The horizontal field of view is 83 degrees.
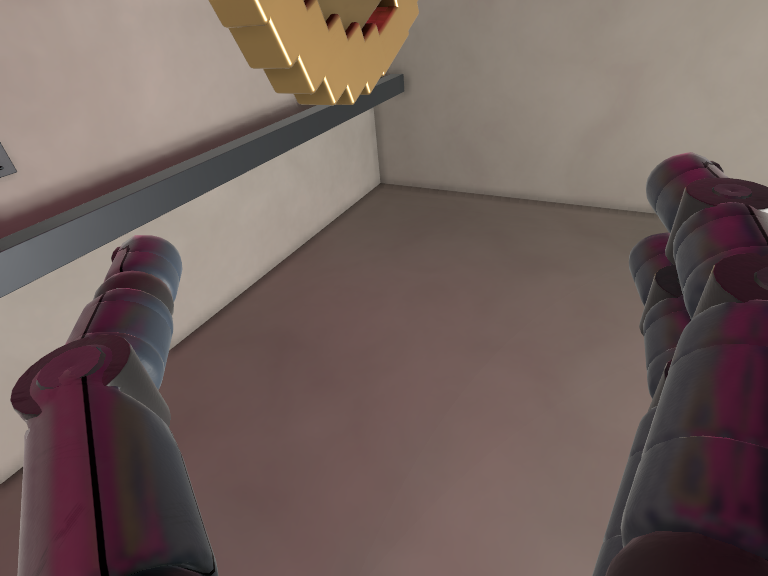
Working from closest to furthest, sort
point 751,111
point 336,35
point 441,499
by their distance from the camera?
point 336,35
point 441,499
point 751,111

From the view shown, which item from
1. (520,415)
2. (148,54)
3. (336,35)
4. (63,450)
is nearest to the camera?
(63,450)

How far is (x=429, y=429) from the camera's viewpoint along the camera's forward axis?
3.130ft

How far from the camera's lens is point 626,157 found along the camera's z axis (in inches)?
63.81

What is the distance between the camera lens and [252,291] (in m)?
1.466

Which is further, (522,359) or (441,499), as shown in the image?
(522,359)

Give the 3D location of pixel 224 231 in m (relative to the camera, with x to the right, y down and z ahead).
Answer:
(-0.494, -0.175, 1.342)

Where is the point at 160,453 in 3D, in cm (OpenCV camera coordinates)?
(-3.5, 2.6, 6.8)

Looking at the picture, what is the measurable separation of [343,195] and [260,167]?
530 mm

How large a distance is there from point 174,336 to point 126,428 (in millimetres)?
1318

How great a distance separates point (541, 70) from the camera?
159.4cm

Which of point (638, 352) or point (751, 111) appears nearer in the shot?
point (638, 352)

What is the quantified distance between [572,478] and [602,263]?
82.6 cm

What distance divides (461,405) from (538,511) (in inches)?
10.68

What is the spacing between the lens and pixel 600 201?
1748 millimetres

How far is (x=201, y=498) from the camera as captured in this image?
86.5cm

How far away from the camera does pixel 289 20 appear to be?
6.43 inches

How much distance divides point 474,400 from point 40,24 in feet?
3.852

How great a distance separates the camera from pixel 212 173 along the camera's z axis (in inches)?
41.85

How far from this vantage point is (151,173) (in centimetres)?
109.2

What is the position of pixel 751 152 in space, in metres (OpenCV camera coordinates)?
(1.225, -0.452, 1.444)

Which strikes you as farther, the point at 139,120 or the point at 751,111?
the point at 751,111

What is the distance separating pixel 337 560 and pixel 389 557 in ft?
0.296
